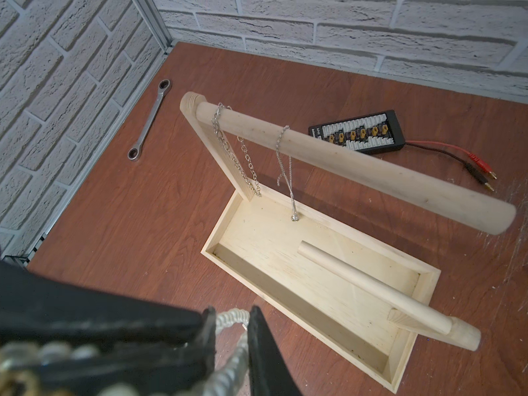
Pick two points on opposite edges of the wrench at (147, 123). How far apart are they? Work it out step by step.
Actual size ~ 22.7 cm
Endpoints: (131, 160), (167, 79)
Size in pixels = sqrt((167 - 131)**2 + (160 - 79)**2) = 89 px
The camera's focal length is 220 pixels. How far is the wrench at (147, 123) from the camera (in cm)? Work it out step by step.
Depth = focal length * actual size / size in pixels = 220 * 22.7 / 89 = 56.1 cm
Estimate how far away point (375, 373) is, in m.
0.269
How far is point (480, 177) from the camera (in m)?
0.331
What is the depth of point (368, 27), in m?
0.385
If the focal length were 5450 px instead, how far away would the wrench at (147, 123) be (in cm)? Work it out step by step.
Depth = focal length * actual size / size in pixels = 5450 * 22.7 / 89 = 1390.1 cm
